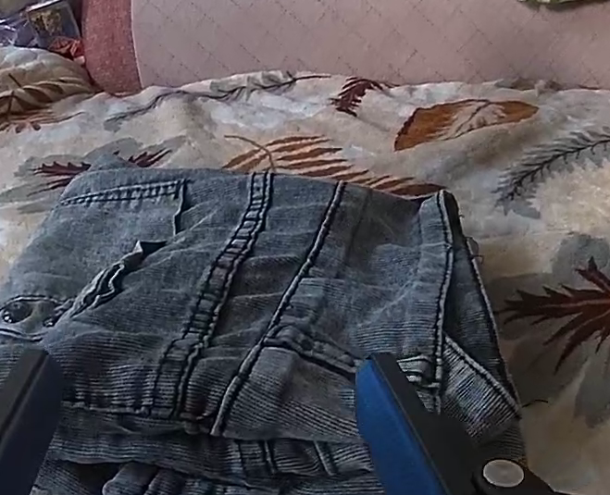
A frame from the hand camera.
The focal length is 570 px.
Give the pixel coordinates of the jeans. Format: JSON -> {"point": [240, 297]}
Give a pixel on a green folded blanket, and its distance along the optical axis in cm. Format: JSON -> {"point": null, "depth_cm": null}
